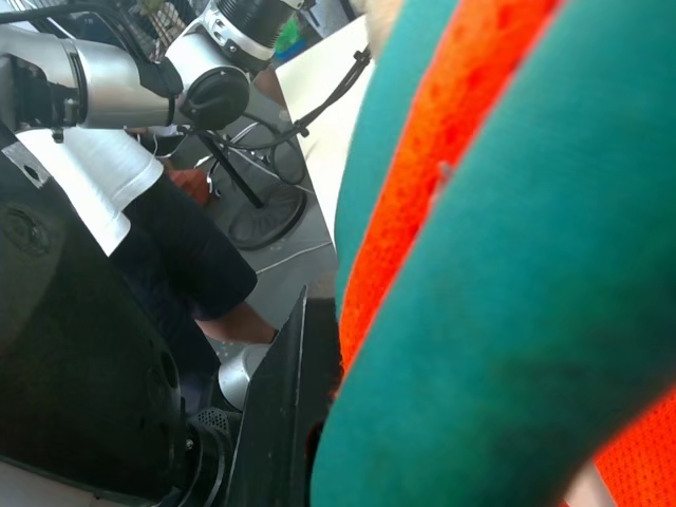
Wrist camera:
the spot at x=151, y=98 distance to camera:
0.319 meters
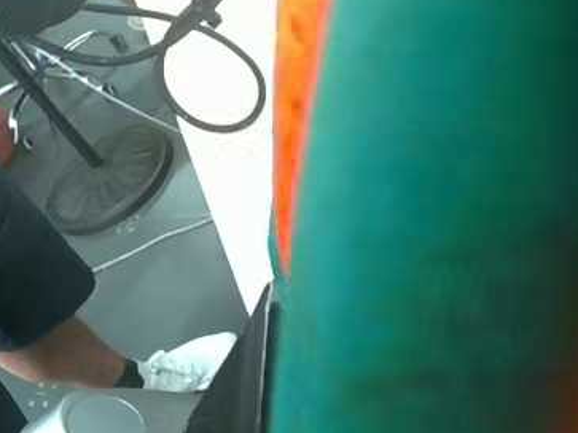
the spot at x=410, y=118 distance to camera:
0.061 meters
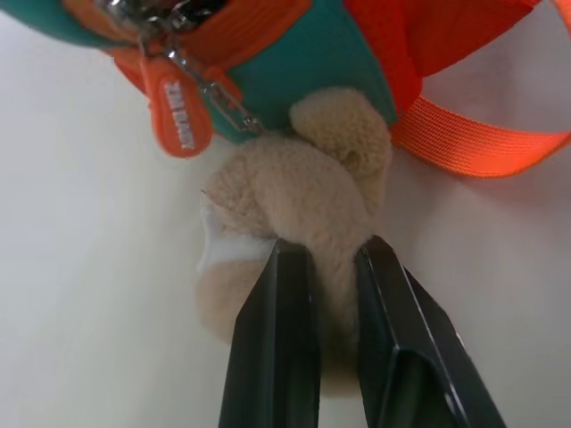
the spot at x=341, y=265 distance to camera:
0.072 meters
